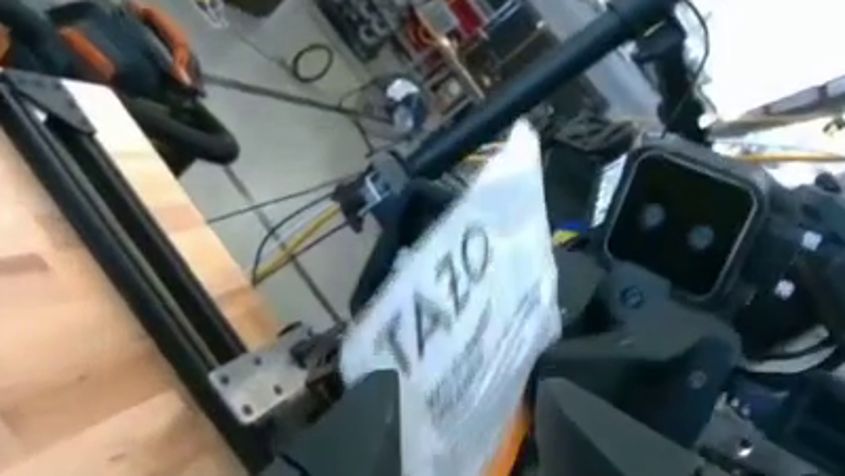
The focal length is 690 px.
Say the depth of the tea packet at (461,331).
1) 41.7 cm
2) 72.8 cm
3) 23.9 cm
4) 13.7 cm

4) 13.7 cm

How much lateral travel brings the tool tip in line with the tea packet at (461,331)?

0.1 cm to the left

